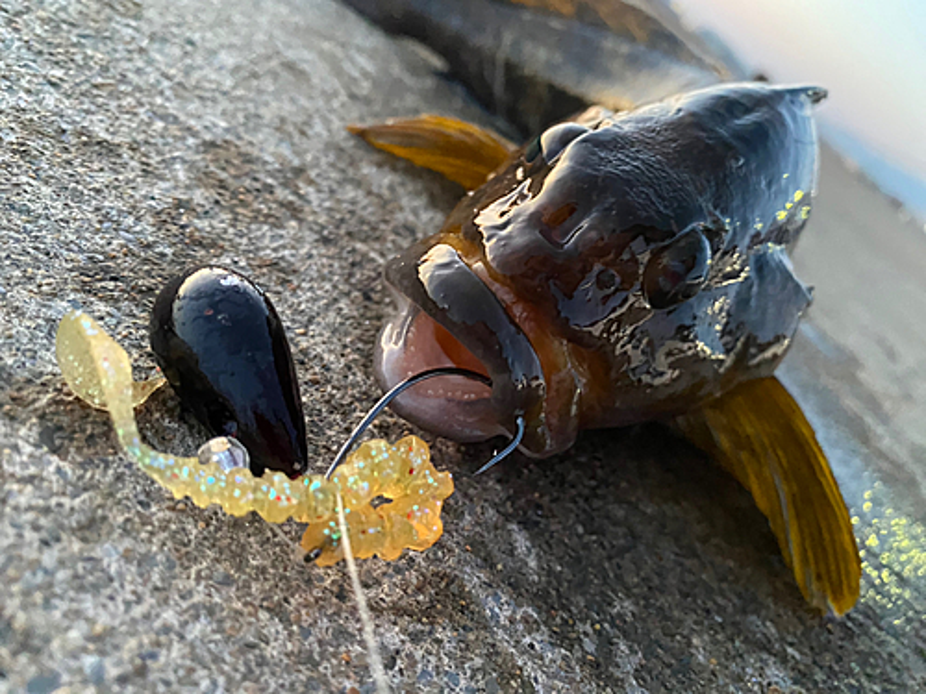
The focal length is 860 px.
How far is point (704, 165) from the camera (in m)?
0.16
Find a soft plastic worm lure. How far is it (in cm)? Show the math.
Location: (271, 489)
Edge pixels: (63, 374), (437, 537)
Size in the image = √((437 − 63)² + (537 − 374)²) = 408 px
True size ≈ 5.5 cm
Distance from the camera = focal length × true size ÷ size in the image = 860 × 5.5 ÷ 408 = 11.6 cm
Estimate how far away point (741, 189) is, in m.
0.16
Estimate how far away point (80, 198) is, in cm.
15.1
